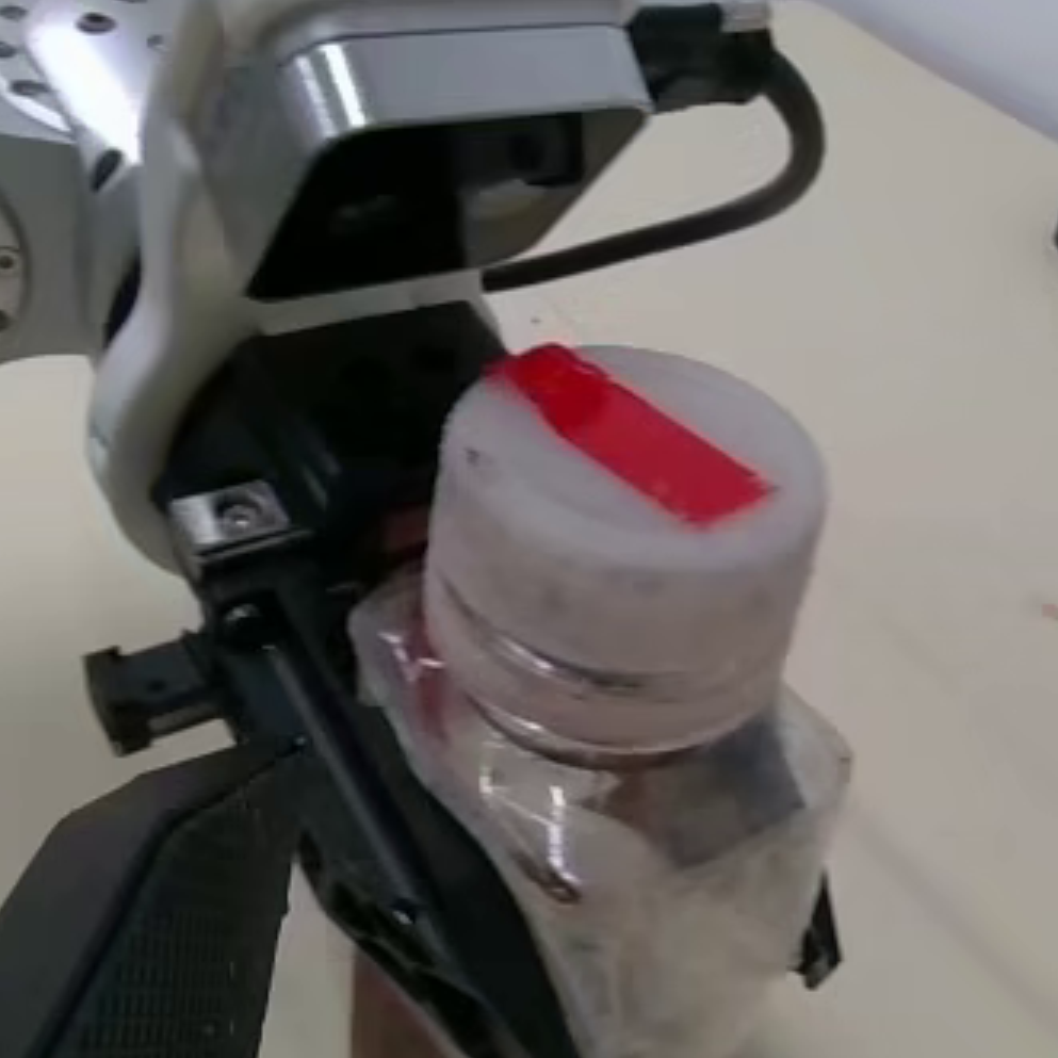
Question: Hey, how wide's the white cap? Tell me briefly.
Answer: 3.6 centimetres

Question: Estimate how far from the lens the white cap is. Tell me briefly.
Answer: 11.4 centimetres.

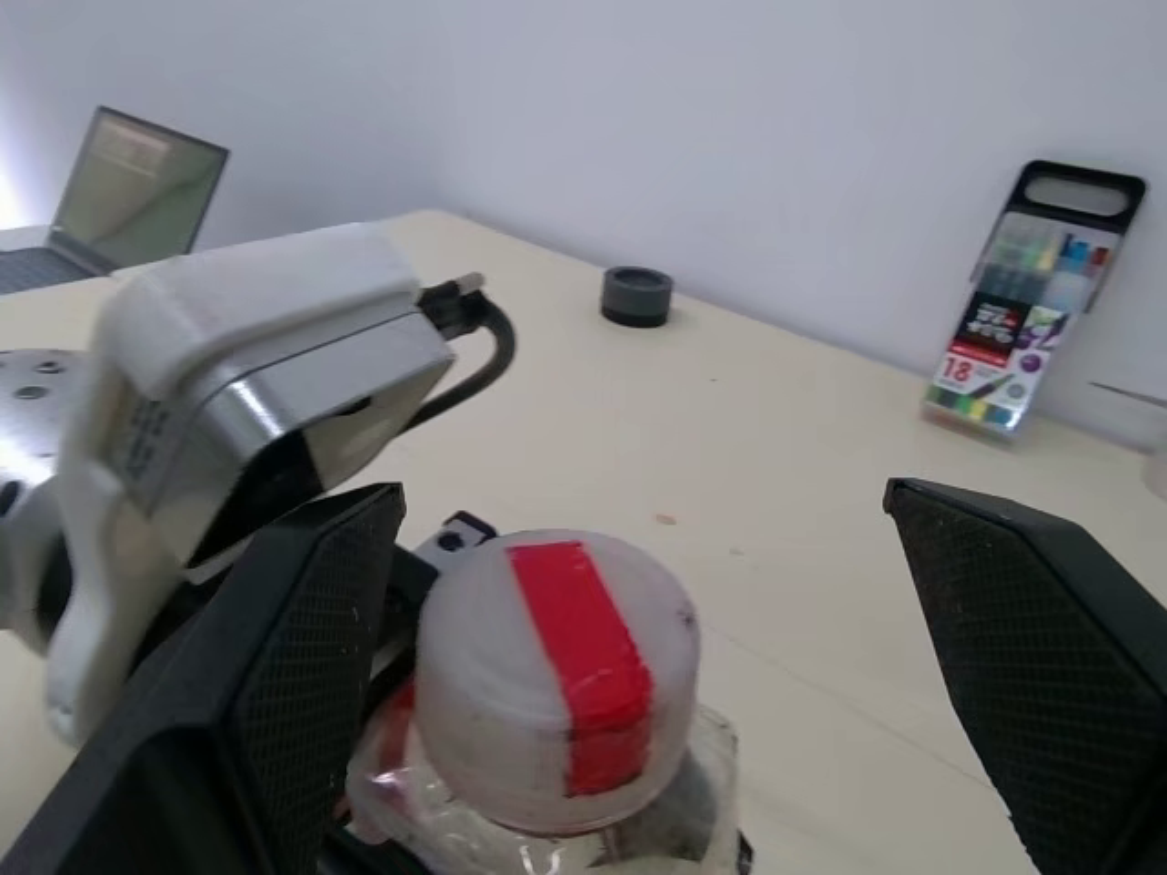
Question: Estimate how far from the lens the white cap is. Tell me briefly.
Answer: 9.0 centimetres.

